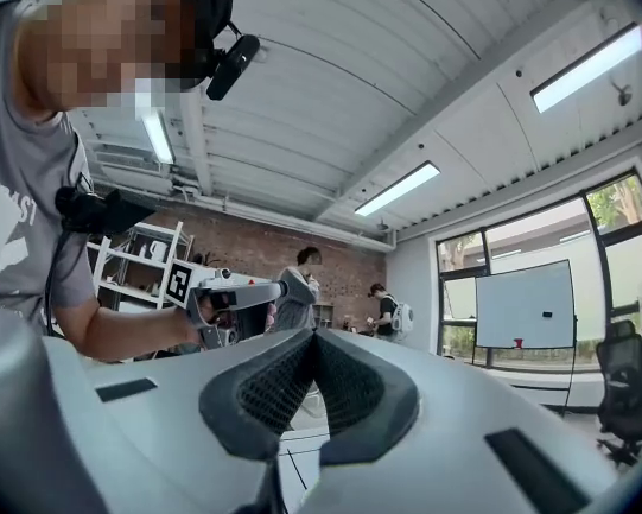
Ranking the surface at (x=407, y=226) and the surface at (x=265, y=265) by depth, the farther comes out as the surface at (x=407, y=226).
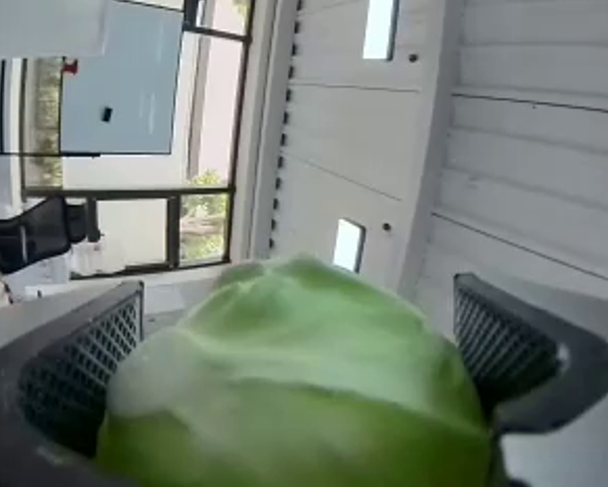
Ranking the surface at (x=164, y=74) and the surface at (x=588, y=159) by depth, the farther comes out as the surface at (x=164, y=74).
